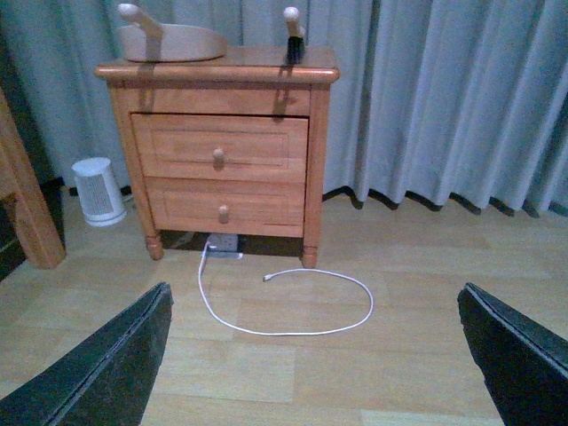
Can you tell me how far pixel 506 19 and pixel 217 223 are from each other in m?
0.878

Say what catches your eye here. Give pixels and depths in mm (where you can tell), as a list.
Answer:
- white cable (292, 334)
- pale plank floor (409, 356): 720 mm

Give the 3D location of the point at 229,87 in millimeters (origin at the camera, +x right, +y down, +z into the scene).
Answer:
(-109, -259, 703)

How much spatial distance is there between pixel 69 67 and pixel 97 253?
54.9 centimetres

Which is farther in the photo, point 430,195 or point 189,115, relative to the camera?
point 430,195

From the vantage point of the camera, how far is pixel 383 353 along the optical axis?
0.726m

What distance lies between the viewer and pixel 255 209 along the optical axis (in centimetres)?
85.0

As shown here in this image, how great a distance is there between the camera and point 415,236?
1.083 m

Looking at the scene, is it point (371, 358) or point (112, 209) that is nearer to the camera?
point (371, 358)

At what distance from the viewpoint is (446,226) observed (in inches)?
44.27

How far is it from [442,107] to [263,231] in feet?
1.998

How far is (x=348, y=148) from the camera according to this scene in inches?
43.52

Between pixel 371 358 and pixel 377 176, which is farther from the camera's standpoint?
pixel 377 176

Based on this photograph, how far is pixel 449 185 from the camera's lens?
1072 mm

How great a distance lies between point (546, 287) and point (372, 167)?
57.3cm

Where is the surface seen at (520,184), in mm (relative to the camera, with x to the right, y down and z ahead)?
(678, -95, 1004)

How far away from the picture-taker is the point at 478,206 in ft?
3.604

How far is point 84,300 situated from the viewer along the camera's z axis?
854mm
